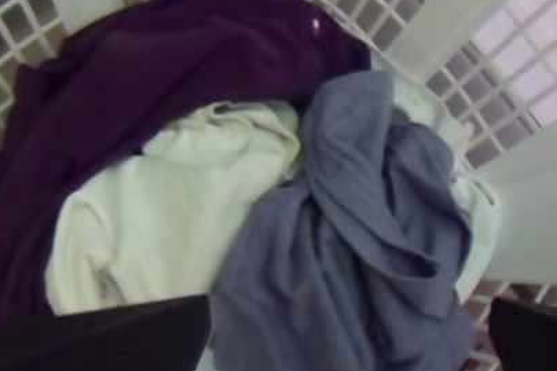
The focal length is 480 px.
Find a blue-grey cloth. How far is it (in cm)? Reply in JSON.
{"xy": [339, 263], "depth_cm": 25.1}
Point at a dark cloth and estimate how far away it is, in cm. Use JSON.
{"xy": [132, 84], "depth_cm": 25.7}
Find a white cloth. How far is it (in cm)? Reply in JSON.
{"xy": [175, 206], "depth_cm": 25.5}
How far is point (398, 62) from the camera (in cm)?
36.3
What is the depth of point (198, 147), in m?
0.27
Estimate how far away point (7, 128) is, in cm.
26.1
